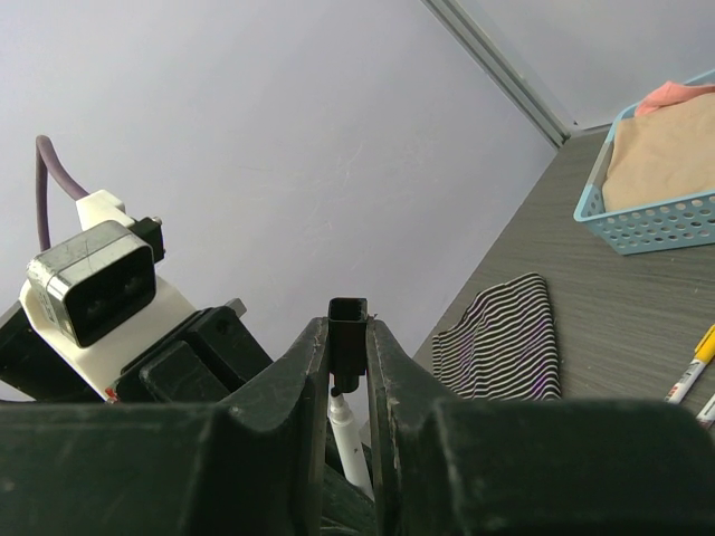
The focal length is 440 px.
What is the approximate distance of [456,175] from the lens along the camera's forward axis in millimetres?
839

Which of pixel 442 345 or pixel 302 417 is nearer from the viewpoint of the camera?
pixel 302 417

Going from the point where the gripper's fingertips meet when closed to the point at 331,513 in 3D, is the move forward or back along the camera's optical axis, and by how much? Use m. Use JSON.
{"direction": "forward", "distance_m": 0.067}

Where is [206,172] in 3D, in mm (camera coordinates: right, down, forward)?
(-236, -163, 710)

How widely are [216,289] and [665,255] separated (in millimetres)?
637

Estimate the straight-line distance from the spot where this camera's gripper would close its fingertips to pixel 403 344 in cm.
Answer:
71.4

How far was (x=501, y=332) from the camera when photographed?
0.617 metres

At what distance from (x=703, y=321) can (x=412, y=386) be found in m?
0.470

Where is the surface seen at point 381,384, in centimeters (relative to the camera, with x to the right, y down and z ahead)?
(0.6, 2.2, 8.8)

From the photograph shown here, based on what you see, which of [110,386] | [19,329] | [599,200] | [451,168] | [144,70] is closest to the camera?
[110,386]

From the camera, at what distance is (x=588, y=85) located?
2.429ft

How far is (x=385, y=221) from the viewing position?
81.0 centimetres

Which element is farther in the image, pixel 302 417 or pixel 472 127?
pixel 472 127

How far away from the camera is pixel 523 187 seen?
883 millimetres

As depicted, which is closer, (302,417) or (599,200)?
(302,417)

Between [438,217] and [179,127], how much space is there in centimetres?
47.9

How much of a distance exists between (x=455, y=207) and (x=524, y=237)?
15.1 cm

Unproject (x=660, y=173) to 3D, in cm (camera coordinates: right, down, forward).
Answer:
(35.1, -11.3, 49.3)

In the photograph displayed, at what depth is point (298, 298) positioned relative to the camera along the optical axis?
2.555 feet

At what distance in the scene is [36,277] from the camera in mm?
186

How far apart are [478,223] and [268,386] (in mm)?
829

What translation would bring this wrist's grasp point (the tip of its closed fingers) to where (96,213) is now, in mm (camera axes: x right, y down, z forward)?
(-129, -48, 75)

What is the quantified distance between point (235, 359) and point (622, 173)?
532mm

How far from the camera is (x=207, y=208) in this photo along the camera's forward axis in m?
0.717

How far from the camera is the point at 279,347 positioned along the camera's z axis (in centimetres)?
77.9

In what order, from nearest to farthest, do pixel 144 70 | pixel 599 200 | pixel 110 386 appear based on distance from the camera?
pixel 110 386, pixel 599 200, pixel 144 70

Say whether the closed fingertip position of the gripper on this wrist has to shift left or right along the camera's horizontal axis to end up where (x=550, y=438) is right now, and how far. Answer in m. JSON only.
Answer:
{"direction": "right", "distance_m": 0.017}
